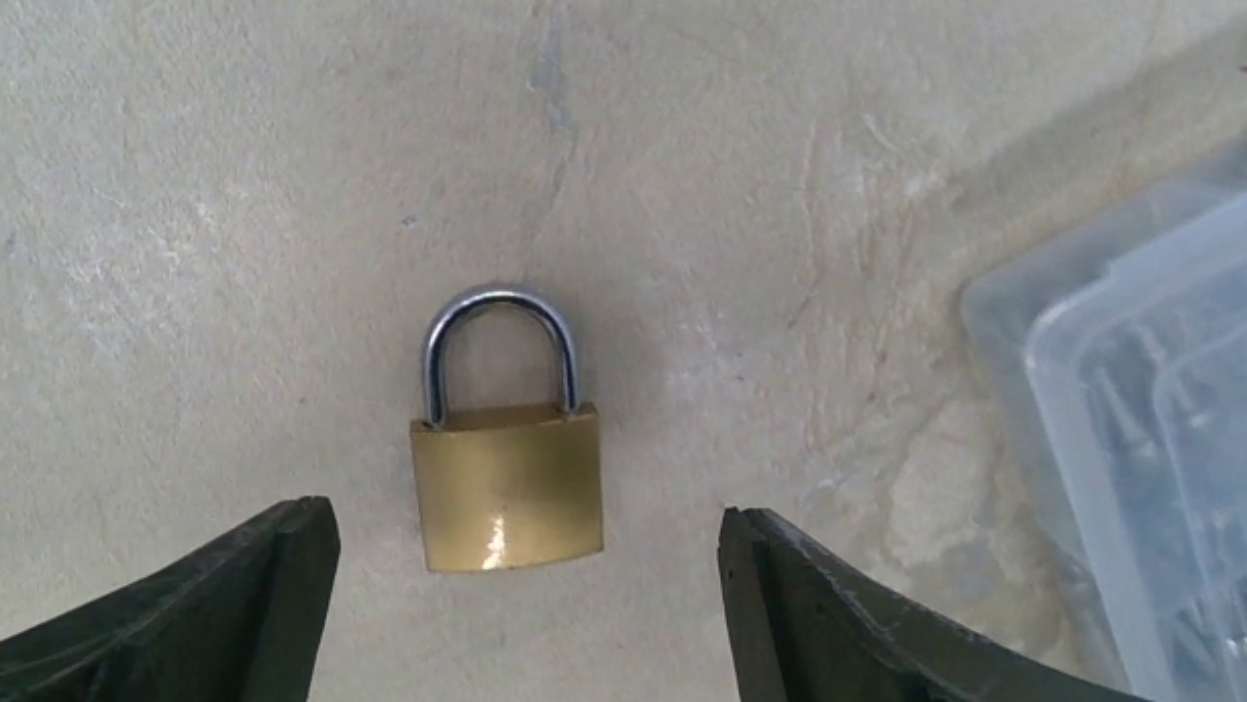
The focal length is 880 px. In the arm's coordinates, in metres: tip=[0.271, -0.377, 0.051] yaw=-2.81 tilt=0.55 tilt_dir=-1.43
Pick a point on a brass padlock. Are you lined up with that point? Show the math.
Brass padlock: at (507, 462)
Spot straight below the gripper: (517, 466)
Offset right in the image ≈ -0.002 m
Offset up in the image ≈ 0.001 m
Image right, in the arm's axes = (cos(yaw), sin(yaw)) = (cos(-2.81), sin(-2.81)) = (-0.946, -0.326)
Image up, in the arm's axes = (-sin(yaw), cos(yaw)) = (0.326, -0.946)
Move = offset right · image right + offset up · image up = -0.002 · (-0.946, -0.326) + 0.001 · (0.326, -0.946) = (0.002, 0.000) m
Goal = tip + move = (0.271, -0.377) + (0.002, 0.000) = (0.273, -0.377) m
Length of the move = √(0.002² + 0.000²) = 0.002 m
Lined up (within 0.02 m)? 0.002 < 0.02, so yes
